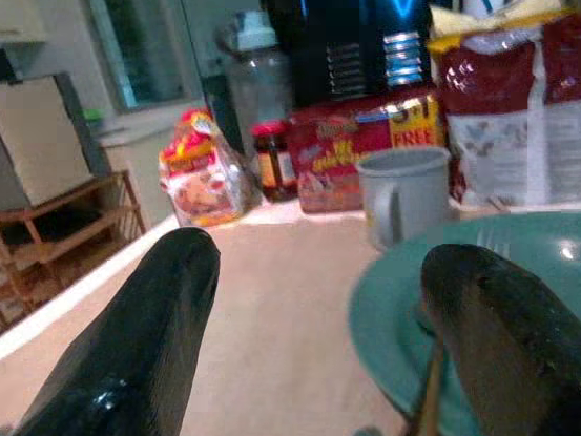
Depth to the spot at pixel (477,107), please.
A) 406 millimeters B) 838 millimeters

A) 406 millimeters

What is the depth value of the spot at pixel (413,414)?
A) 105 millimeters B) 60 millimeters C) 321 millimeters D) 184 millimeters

D) 184 millimeters

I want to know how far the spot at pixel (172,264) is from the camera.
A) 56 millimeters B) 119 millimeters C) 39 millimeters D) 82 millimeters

D) 82 millimeters

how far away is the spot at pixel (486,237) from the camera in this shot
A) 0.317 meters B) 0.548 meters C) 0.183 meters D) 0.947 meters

A) 0.317 meters

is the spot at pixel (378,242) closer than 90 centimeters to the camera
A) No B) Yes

B) Yes

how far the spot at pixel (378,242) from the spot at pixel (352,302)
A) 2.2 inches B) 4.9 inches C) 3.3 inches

B) 4.9 inches

